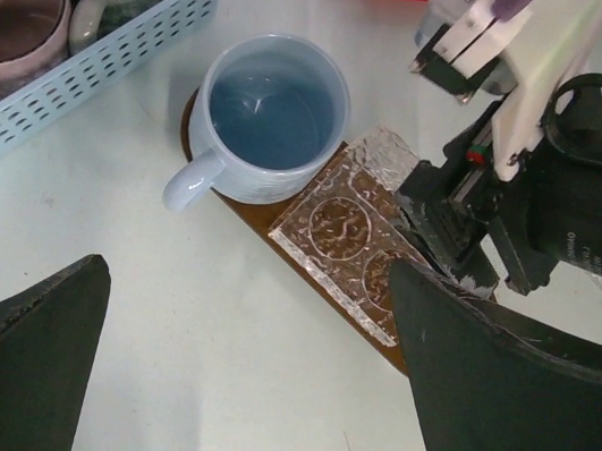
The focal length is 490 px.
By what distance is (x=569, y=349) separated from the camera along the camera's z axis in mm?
82

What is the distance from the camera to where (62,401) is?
0.111 m

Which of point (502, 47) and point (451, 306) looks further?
point (502, 47)

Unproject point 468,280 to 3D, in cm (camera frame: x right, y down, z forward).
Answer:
(8.5, 2.8, 26.2)

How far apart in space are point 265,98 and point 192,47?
3.64 inches

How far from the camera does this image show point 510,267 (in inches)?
9.48

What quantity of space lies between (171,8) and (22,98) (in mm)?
119

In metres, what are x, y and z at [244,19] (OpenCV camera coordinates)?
(-0.049, -0.176, 0.408)

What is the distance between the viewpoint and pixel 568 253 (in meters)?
0.218

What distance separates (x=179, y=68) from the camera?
390mm

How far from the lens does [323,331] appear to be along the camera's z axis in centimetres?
39.6

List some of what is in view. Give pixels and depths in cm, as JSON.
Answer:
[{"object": "blue mug", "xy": [273, 117], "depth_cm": 36.3}]

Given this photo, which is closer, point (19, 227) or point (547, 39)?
point (547, 39)

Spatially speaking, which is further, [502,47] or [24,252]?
[24,252]

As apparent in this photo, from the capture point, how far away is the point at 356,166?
38.8 cm

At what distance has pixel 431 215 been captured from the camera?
21.7 cm

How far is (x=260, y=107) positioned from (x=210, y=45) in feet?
0.269

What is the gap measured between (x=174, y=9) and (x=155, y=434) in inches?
12.20
